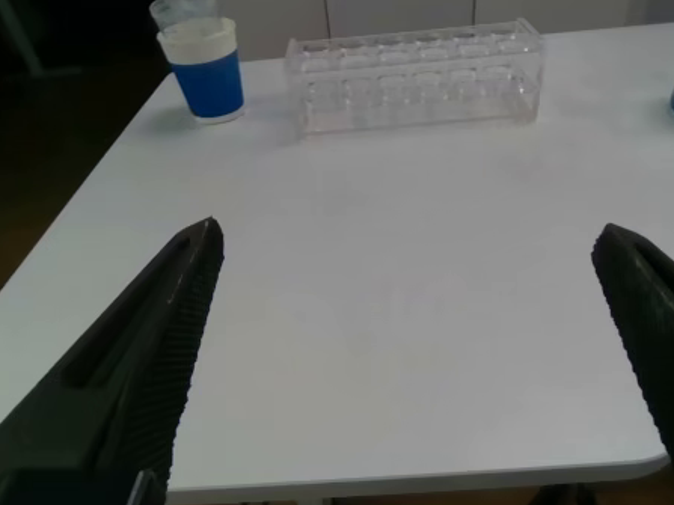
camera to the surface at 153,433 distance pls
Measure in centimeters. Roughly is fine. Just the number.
8
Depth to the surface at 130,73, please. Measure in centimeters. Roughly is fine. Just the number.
297
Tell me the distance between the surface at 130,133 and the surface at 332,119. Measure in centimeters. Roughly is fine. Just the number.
23
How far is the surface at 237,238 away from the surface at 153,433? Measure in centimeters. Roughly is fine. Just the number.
30
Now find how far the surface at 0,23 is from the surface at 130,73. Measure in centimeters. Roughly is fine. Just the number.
92
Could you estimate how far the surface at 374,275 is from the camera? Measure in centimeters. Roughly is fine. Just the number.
33
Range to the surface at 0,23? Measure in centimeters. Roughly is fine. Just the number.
310
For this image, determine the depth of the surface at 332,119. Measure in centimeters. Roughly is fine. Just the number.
48
